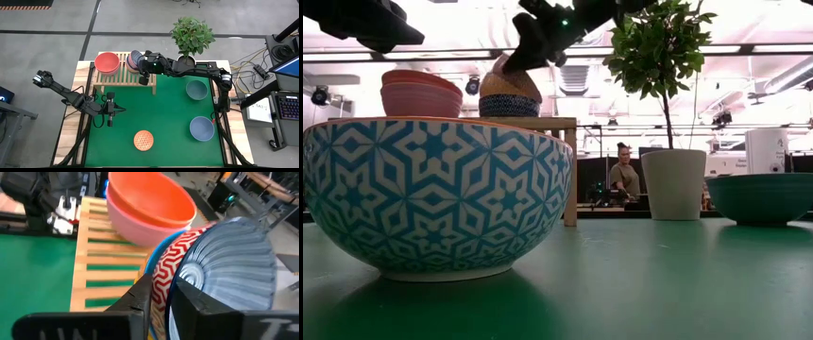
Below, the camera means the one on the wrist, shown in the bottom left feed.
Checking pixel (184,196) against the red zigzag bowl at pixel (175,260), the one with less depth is the red zigzag bowl at pixel (175,260).
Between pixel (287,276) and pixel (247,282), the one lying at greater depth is pixel (287,276).
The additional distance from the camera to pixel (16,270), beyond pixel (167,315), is 0.251 m.
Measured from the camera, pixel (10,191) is 0.314 m away.
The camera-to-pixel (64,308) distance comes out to 0.319 m.
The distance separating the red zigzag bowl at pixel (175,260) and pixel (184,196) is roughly 0.210 m.
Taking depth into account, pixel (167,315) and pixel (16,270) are 0.397 m apart.
